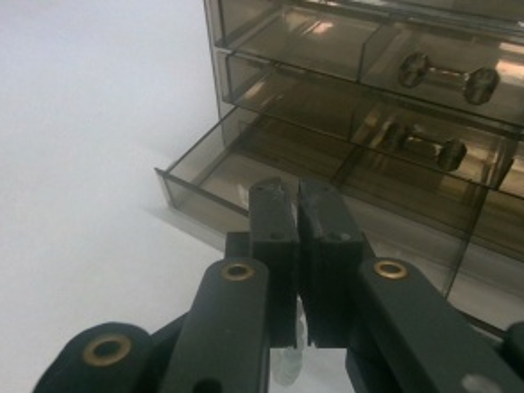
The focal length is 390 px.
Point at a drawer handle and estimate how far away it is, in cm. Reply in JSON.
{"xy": [476, 83], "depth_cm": 14.3}
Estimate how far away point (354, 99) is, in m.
0.179
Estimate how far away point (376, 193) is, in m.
0.224
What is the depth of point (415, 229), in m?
0.208
